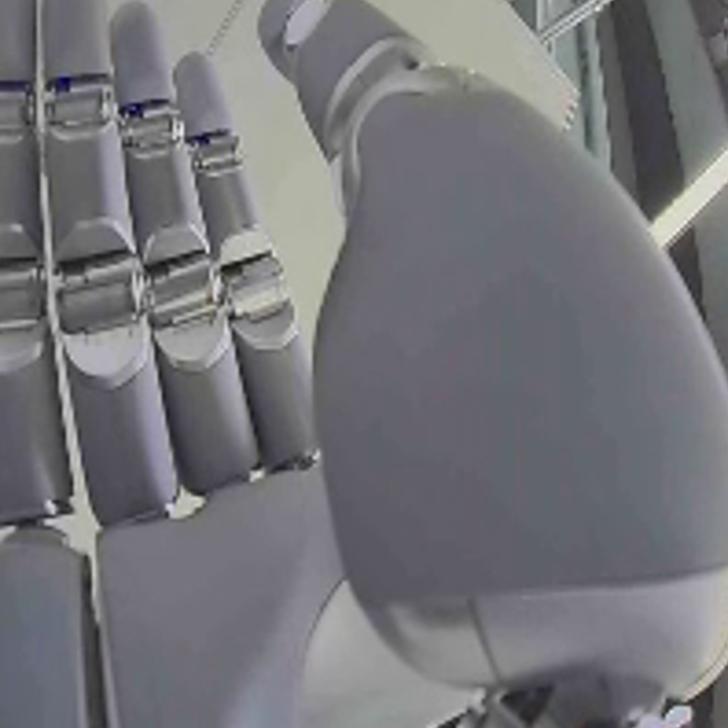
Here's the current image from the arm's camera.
the point at (x=707, y=284)/the point at (x=674, y=218) farther from lens: point at (x=707, y=284)
measured depth of the point at (x=682, y=215) (m): 1.4
further back: the point at (x=468, y=1) or the point at (x=722, y=281): point at (x=722, y=281)
the point at (x=707, y=284) to the point at (x=682, y=215) dist (m): 1.1
range the point at (x=468, y=1) to the point at (x=722, y=281) (m): 1.9
